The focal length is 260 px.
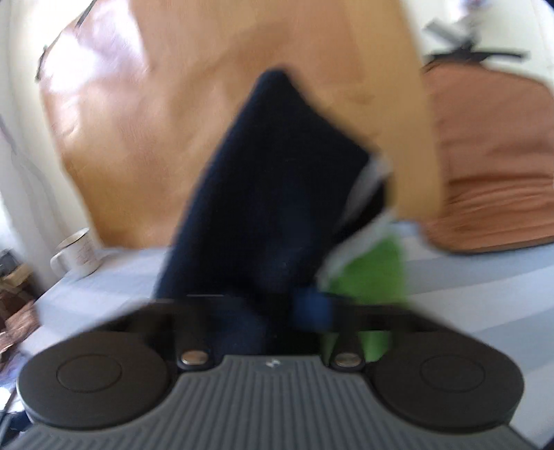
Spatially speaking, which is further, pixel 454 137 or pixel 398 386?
pixel 454 137

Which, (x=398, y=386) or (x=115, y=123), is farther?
(x=115, y=123)

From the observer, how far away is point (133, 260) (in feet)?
1.770

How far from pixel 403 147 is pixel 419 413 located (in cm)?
35.8

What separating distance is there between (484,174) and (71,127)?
85.1 cm

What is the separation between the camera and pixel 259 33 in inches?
11.54

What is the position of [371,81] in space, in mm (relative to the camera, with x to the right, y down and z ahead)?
(131, -204, 294)

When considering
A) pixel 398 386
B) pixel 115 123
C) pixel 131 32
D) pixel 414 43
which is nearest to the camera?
pixel 398 386

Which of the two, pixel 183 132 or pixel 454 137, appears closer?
pixel 454 137

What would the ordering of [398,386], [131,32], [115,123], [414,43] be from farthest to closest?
[115,123], [131,32], [414,43], [398,386]

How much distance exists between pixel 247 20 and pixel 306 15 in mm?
89

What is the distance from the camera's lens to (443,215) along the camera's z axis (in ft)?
1.098

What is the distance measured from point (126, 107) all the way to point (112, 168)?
0.143 metres

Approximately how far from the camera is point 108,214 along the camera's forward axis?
535 millimetres

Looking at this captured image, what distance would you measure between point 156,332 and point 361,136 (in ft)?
1.147

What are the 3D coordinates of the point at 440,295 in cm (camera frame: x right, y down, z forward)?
(17.3, 6.9, 22.3)

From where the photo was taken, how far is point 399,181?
344 millimetres

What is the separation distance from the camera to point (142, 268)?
48.8 centimetres

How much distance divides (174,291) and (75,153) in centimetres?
63.2

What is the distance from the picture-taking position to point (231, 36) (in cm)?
30.2

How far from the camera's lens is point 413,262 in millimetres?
284

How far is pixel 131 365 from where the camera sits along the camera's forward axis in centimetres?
5.1

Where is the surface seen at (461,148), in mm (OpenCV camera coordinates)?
(270, -118, 289)
